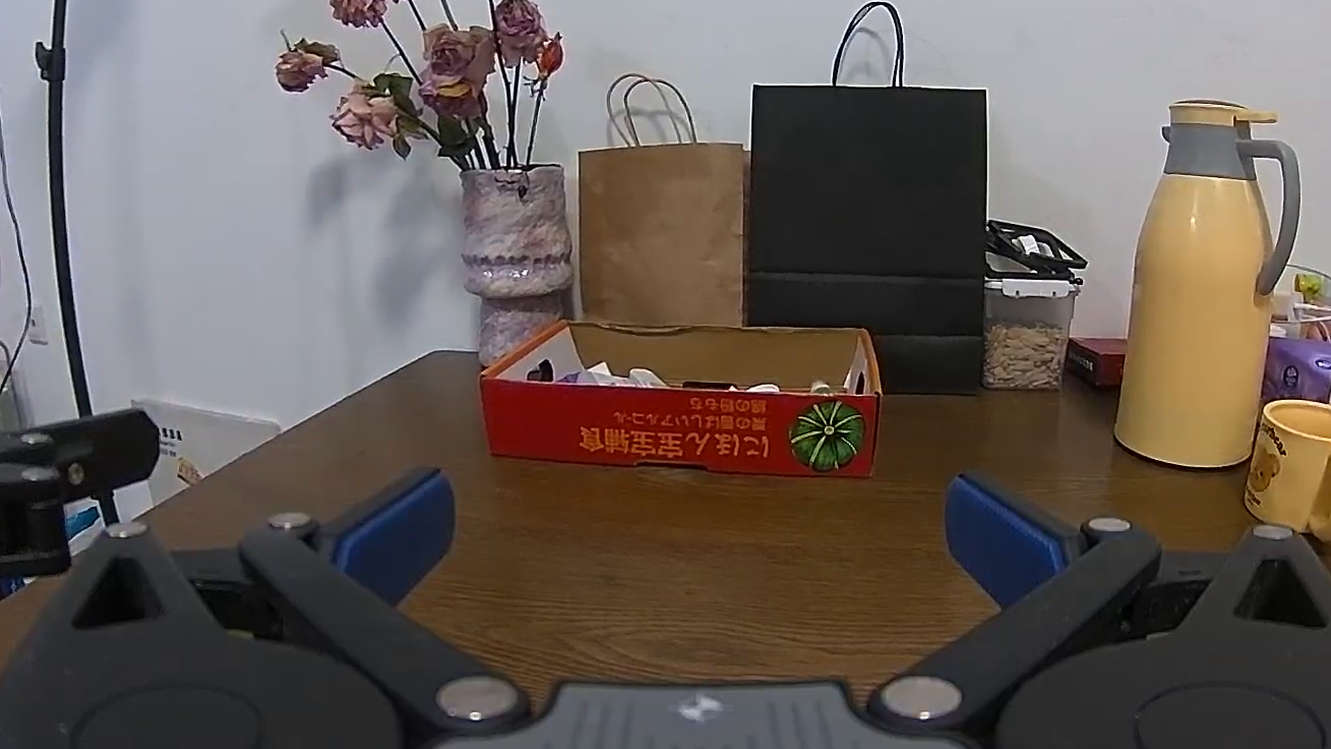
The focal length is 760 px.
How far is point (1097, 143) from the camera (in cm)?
83.8
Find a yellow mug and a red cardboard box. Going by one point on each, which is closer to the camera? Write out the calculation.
Yellow mug: pixel (1306, 467), depth ≈ 41.2 cm
Red cardboard box: pixel (681, 428), depth ≈ 60.5 cm
Comparison: 41.2 < 60.5
Closer to the camera: yellow mug
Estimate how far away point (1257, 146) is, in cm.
51.0
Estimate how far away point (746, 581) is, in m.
0.444
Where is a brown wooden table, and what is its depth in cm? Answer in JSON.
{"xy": [701, 528], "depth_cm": 51.6}
